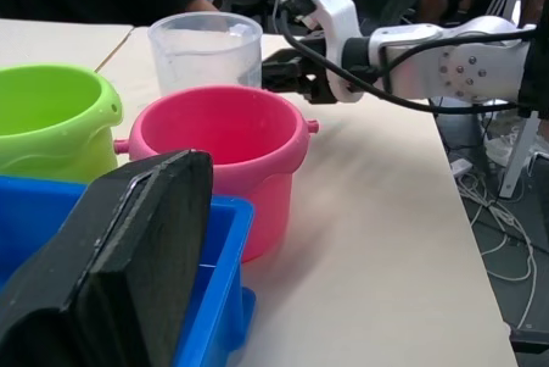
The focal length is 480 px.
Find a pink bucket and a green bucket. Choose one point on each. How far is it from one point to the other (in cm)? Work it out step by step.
Pink bucket: at (252, 133), depth ~ 34.3 cm
Green bucket: at (31, 121), depth ~ 34.6 cm
Offset across the image ~ 16.3 cm
Depth offset = 34.6 - 34.3 = 0.3 cm
Distance = sqrt(offset across the image**2 + depth offset**2) = sqrt(16.3**2 + 0.3**2) = 16.3 cm
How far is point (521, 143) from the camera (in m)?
1.355
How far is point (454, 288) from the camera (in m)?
0.318
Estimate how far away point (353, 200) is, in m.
0.377
